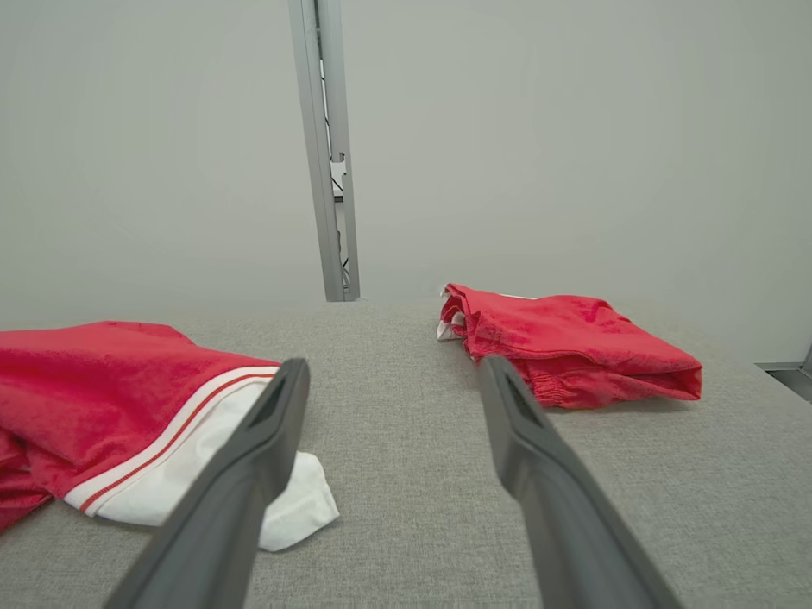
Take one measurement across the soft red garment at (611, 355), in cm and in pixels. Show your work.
Actual size: about 16.4 cm
Edges: (464, 341), (700, 364)
Size in pixels = sqrt((700 - 464)^2 + (364 - 341)^2) = 237 px
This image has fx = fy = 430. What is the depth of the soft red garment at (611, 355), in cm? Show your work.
Distance = focal length * actual size / size in pixels = 430 * 16.4 / 237 = 29.8 cm
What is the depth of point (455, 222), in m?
0.778
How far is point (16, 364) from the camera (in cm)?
25.2
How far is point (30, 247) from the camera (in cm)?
78.1
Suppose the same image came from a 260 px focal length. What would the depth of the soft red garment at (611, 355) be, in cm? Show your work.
Distance = focal length * actual size / size in pixels = 260 * 16.4 / 237 = 18.0 cm
